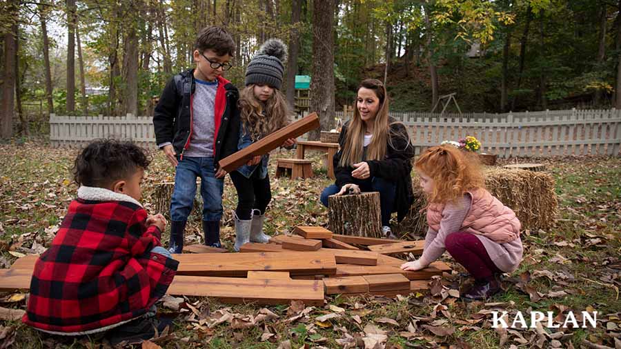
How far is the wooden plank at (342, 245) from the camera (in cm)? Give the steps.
Opposite edges: (322, 244), (358, 248)
True span ≈ 33.3 cm
Span in pixels = √((358 − 322)² + (248 − 244)²) = 36 px
Focal length ≈ 430 px
Depth = focal length × true span ÷ span in pixels = 430 × 33.3 ÷ 36 = 397.7 cm
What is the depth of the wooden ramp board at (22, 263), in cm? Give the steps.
Opposite edges: (10, 268), (38, 255)
True span ≈ 23.7 cm
Span in pixels = √((38 − 10)² + (268 − 255)²) = 31 px
Depth = focal length × true span ÷ span in pixels = 430 × 23.7 ÷ 31 = 328.7 cm
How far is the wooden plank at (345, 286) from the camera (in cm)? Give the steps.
Opposite edges: (324, 286), (368, 284)
True span ≈ 31.5 cm
Span in pixels = √((368 − 324)² + (286 − 284)²) = 44 px
Depth = focal length × true span ÷ span in pixels = 430 × 31.5 ÷ 44 = 307.8 cm
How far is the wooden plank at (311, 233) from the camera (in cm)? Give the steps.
Opposite edges: (294, 232), (332, 233)
True span ≈ 34.5 cm
Span in pixels = √((332 − 294)² + (233 − 232)²) = 38 px
Depth = focal length × true span ÷ span in pixels = 430 × 34.5 ÷ 38 = 390.4 cm
